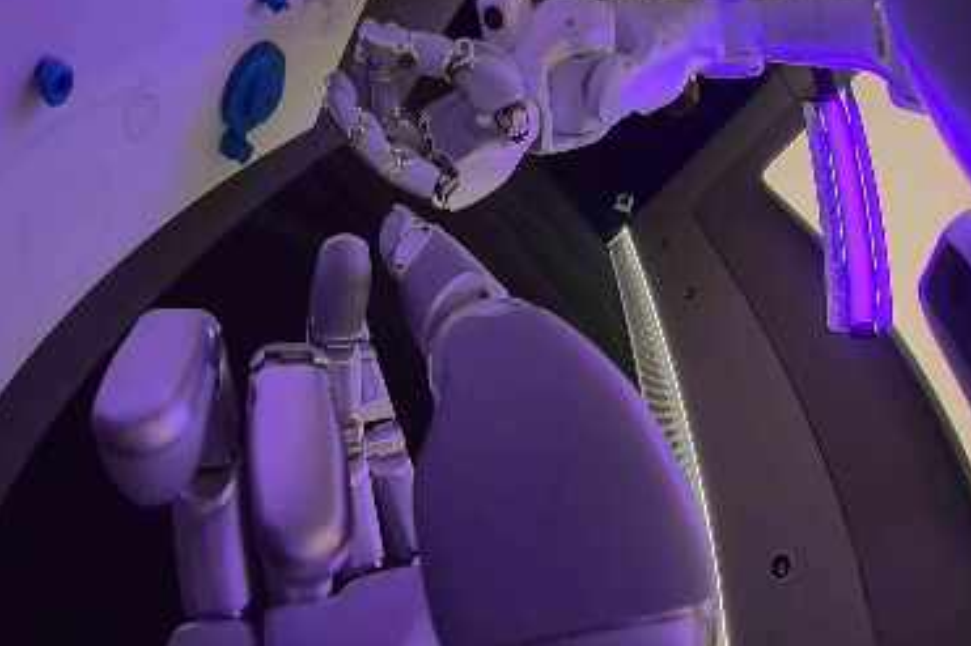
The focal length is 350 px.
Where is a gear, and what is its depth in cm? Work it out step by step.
Location: (249, 82)
Edges: (253, 45), (253, 126)
Size in pixels = 126 - 45 = 81 px
Physical size ≈ 4.9 cm
Depth = focal length * physical size / size in pixels = 350 * 4.9 / 81 = 21.2 cm
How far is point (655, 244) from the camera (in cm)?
251.2
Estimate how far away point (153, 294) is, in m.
0.252
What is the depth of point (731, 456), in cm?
132.1
